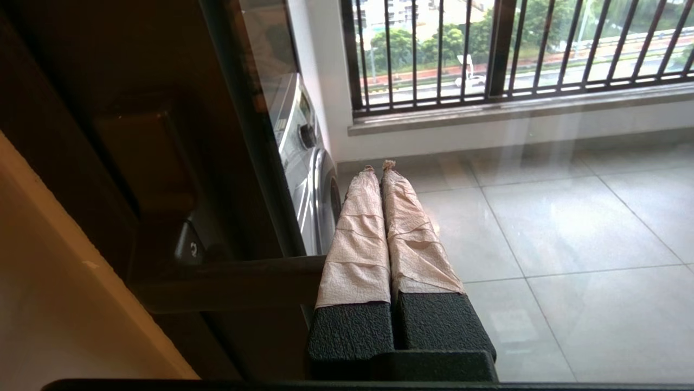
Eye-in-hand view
relative depth the spot at pixel <441, 151> wrt the spot at pixel <321, 193>:
1.0 m.
3D distance between the spot at pixel <321, 193> and the spot at pixel <345, 57>:
1.0 m.
viewer distance to the spot at pixel <692, 164>:
1.7 m.
the spot at pixel <525, 88> distance from viewpoint:
1.8 m.
the spot at pixel <410, 98> depth from viewpoint:
1.9 m.
deeper of the spot at pixel <431, 163> and the spot at pixel <345, 57>:
The spot at pixel <431, 163>.
the spot at pixel <692, 164> ↔ the spot at pixel <410, 98> distance:
1.4 m.
direct distance the spot at pixel <441, 151>–the spot at pixel <431, 163>:
0.1 m.
